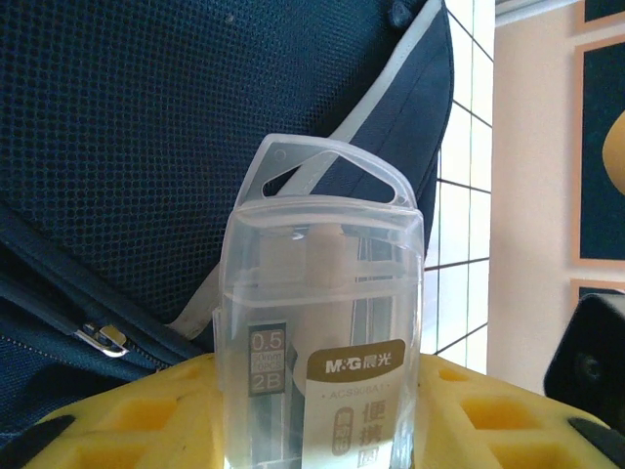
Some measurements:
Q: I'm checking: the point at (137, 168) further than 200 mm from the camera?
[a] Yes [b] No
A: b
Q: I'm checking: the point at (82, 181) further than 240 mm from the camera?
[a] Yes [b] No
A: b
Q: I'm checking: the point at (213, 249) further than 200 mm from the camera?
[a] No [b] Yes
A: a
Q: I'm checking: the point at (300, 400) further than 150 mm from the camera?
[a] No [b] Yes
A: a
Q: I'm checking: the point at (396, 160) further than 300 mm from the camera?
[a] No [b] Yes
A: a
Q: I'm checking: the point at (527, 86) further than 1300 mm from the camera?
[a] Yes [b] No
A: b
